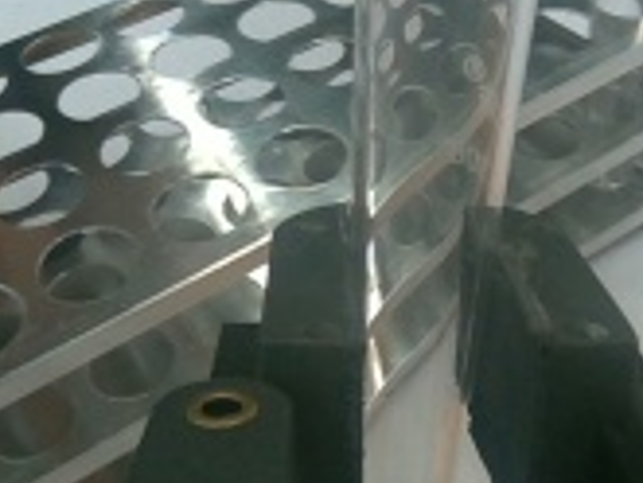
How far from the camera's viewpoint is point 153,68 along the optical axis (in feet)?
0.652

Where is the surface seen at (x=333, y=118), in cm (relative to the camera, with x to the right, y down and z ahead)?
(0.3, -2.6, 18.0)

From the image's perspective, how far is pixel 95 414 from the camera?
6.71 inches

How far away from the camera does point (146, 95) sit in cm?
19.2

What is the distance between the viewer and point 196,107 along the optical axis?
18.7 cm

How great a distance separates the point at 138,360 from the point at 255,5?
93mm

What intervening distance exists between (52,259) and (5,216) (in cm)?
1.7

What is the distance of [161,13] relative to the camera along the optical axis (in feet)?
0.709

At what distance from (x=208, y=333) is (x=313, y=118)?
0.166 feet

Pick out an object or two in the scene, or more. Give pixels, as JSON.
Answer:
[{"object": "empty glass tube", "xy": [442, 72]}]

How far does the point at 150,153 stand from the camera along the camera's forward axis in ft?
0.581

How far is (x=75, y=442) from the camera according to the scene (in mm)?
166

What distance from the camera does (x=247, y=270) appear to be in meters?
0.159

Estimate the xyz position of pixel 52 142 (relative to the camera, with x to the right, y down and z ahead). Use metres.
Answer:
(-0.057, -0.021, 0.182)
